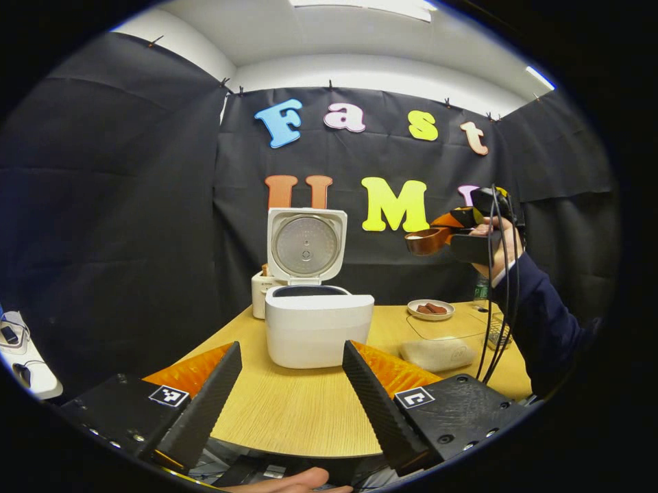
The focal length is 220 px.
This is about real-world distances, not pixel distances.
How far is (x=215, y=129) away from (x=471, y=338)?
1.386 meters

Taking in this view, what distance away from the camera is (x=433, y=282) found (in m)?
0.943

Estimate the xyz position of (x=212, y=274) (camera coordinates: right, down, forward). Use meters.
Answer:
(-0.502, 0.141, 0.849)

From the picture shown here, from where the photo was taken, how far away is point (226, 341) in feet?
1.440

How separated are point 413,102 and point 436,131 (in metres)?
0.245

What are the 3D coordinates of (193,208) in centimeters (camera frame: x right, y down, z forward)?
(-53.9, -17.9, 74.8)

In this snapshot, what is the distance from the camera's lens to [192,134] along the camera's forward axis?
684 mm

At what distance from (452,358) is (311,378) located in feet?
1.021

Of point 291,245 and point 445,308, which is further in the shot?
point 445,308

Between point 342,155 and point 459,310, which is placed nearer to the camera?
point 459,310

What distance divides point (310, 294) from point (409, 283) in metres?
0.553

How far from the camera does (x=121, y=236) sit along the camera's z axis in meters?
0.446

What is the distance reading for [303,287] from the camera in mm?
588

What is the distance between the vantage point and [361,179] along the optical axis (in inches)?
37.34

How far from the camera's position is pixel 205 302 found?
79.4cm

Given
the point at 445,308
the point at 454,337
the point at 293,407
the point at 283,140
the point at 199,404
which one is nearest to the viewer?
the point at 199,404

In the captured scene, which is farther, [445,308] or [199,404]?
[445,308]

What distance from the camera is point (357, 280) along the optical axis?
934mm

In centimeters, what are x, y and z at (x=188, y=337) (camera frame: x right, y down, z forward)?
(-55.6, 42.6, 68.1)

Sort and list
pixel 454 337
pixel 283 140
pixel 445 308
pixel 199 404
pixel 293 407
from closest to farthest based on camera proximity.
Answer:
pixel 199 404, pixel 293 407, pixel 454 337, pixel 445 308, pixel 283 140

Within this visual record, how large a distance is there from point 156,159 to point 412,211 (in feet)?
3.549

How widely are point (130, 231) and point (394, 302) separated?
3.577 feet

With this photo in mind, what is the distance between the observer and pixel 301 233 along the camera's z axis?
58.4 centimetres
